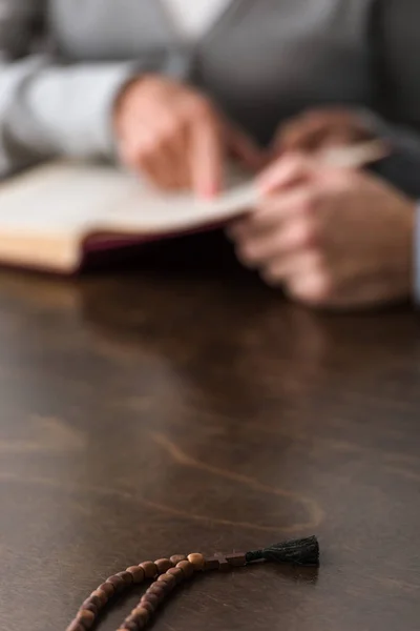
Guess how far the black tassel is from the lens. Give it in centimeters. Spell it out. sixty-four centimetres
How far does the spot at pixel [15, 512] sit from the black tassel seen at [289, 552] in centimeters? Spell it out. thirteen centimetres
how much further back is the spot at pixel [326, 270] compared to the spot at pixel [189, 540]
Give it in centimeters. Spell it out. twenty-five centimetres
